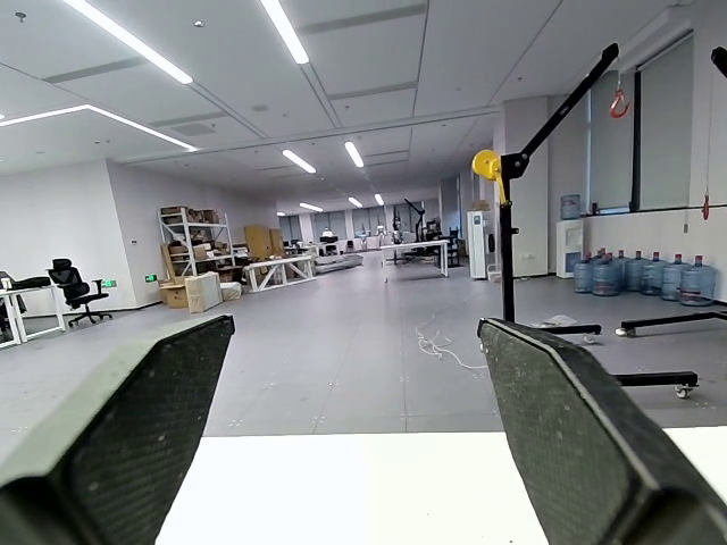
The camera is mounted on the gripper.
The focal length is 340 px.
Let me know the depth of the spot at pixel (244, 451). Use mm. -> 451 millimeters
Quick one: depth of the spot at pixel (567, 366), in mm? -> 62 millimeters
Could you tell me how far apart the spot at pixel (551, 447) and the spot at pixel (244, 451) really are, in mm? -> 464 millimeters
